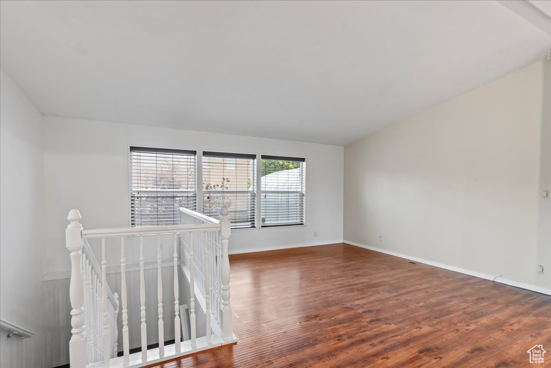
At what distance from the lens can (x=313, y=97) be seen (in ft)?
12.6

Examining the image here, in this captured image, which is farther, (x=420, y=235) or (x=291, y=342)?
(x=420, y=235)

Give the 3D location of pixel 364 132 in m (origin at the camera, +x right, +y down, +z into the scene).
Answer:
(1.83, -1.05, 5.45)

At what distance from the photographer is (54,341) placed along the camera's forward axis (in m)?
3.56

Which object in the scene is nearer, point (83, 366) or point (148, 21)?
point (83, 366)

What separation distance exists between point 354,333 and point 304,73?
9.29ft

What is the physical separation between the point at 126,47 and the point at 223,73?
0.99 metres

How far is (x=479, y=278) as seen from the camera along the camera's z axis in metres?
3.82

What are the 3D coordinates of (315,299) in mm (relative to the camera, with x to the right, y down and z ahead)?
(459, 1325, 3027)

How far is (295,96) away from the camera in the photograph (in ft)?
12.4

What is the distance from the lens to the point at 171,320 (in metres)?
4.45

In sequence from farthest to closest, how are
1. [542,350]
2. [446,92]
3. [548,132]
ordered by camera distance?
[446,92] > [548,132] > [542,350]

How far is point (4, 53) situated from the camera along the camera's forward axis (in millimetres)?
2395

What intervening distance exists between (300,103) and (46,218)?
3.96m

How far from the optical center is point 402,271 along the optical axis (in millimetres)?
4066

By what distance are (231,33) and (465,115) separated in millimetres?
3703

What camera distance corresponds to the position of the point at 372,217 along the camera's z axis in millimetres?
5504

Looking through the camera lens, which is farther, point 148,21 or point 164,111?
point 164,111

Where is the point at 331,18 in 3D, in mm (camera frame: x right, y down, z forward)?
(503, -1492, 2387)

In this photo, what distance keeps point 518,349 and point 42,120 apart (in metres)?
5.83

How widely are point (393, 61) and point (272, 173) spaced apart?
305cm

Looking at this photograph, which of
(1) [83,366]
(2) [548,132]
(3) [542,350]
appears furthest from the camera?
(2) [548,132]

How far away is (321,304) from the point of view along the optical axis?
2.90 m
